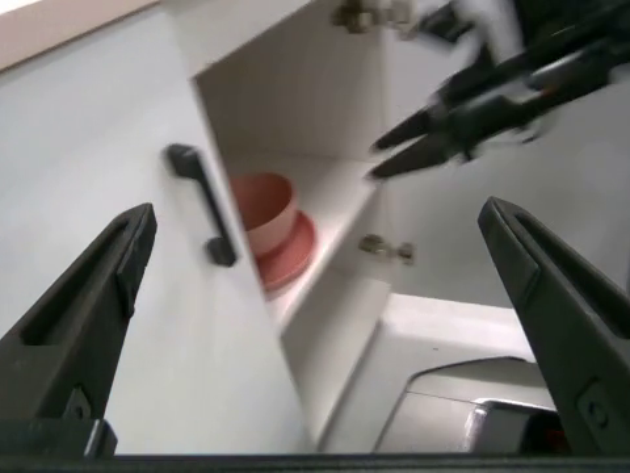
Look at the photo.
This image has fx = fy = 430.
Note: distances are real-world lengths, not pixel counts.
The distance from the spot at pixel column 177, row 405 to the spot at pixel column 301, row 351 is 49.0 cm.
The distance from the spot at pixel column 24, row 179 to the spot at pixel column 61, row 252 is 4.0 cm.
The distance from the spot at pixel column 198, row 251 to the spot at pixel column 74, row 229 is 10.3 cm.
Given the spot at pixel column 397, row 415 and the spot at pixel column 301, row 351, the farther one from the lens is the spot at pixel column 301, row 351.
